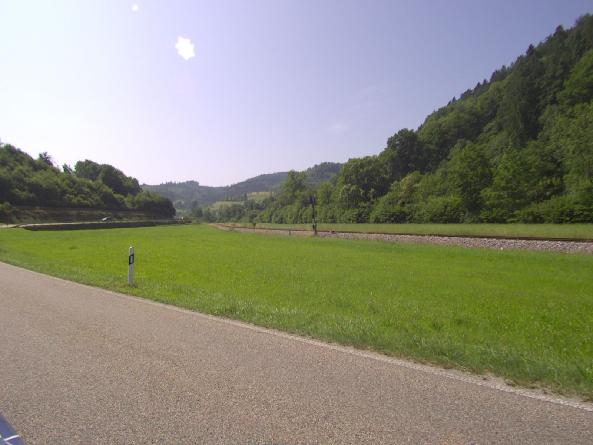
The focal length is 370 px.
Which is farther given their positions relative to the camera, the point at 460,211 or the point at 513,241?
the point at 460,211

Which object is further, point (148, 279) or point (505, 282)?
point (148, 279)

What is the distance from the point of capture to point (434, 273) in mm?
13304

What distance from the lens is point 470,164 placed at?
2547 inches

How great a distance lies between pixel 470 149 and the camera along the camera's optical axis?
65.8m

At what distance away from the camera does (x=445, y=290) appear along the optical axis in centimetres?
1008

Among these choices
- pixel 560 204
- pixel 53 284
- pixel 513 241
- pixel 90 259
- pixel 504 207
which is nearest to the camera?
pixel 53 284

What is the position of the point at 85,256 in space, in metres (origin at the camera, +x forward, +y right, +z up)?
(24.60, -14.52, -2.27)

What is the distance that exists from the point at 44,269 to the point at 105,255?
12.1m

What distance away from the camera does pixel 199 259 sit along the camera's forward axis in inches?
810

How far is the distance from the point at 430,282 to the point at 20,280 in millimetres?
12244

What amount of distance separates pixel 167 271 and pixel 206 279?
3.49 metres

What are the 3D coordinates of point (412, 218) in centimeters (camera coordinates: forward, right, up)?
(7629, 2332, 66)

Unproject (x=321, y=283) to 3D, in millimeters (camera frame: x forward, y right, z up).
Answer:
(11464, 762, -1816)

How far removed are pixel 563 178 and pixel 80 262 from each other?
7283 cm

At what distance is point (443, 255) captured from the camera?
62.4 feet

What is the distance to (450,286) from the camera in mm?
10749

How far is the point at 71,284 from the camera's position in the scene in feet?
32.4

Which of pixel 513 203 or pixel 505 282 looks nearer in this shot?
pixel 505 282

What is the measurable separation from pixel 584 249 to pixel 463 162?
5013 centimetres

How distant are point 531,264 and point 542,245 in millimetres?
8915

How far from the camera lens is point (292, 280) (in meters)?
12.4

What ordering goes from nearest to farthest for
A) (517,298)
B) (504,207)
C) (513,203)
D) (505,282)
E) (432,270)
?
(517,298) < (505,282) < (432,270) < (504,207) < (513,203)
